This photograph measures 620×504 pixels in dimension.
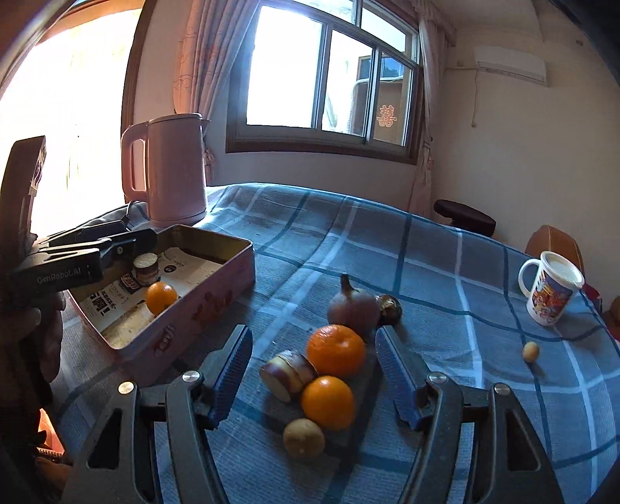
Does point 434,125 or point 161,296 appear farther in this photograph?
point 434,125

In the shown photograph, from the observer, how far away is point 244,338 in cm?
10.3

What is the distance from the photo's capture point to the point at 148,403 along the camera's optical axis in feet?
0.192

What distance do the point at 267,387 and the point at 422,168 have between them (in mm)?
2444

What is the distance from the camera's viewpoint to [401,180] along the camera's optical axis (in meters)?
2.055

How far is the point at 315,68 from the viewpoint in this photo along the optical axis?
3.811 feet

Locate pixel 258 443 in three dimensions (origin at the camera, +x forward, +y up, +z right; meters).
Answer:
(0.124, -0.118, -0.036)

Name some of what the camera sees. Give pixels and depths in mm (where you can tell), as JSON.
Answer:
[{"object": "small yellow ball", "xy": [530, 352]}, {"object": "dark purple fruit", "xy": [353, 306], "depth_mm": 204}, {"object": "printed mug", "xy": [552, 293]}, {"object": "brownish round fruit", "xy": [303, 438], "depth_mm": 114}]

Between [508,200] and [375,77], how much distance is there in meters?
1.633

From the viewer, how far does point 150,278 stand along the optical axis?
244mm

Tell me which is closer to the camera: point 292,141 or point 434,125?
point 292,141

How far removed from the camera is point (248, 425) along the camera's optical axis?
0.444 feet

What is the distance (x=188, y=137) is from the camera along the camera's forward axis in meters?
0.365

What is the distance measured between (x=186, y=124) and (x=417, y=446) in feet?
1.832

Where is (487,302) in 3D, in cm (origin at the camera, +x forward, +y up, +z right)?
(28.8, -5.5, 26.7)

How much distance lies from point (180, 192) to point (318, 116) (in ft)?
4.189

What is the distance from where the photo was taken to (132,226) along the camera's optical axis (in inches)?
15.77

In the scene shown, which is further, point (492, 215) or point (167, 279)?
point (492, 215)
